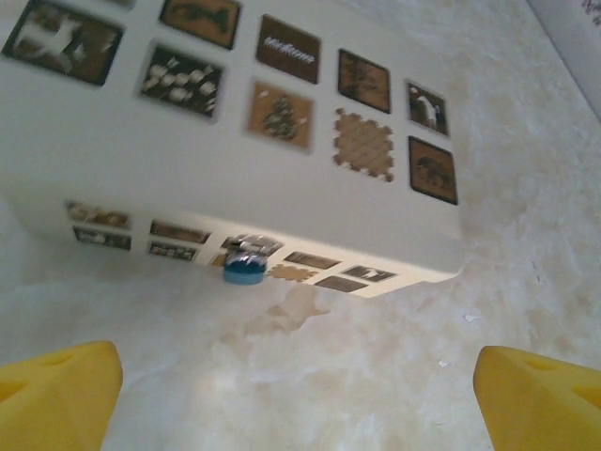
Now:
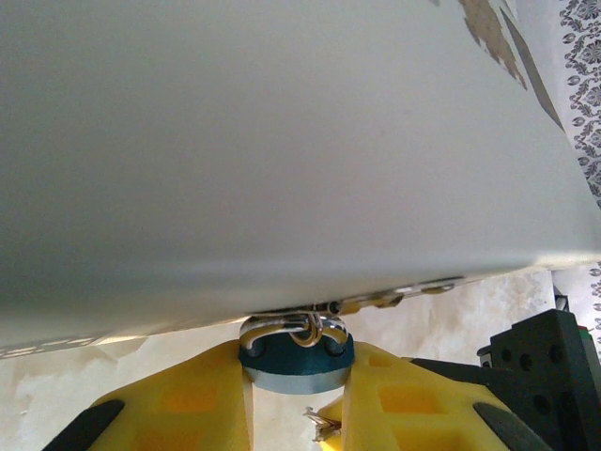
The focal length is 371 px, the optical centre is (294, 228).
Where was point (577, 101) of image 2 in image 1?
out of view
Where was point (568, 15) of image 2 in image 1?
out of view
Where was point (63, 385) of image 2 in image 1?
[265, 341]
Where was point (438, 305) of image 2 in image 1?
[538, 327]
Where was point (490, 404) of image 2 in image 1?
on the gripper
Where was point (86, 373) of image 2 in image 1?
[275, 337]
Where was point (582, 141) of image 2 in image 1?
out of view
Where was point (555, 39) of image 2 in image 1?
out of view
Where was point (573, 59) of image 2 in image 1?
out of view
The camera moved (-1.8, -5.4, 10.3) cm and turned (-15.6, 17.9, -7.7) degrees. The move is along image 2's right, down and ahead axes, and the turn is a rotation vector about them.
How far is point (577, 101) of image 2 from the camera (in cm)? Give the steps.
Same point in image 1: out of view, so can't triangulate
Estimated depth ≈ 53.6 cm
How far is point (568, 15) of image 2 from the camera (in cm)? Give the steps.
Same point in image 1: out of view, so can't triangulate
Estimated depth ≈ 51.9 cm
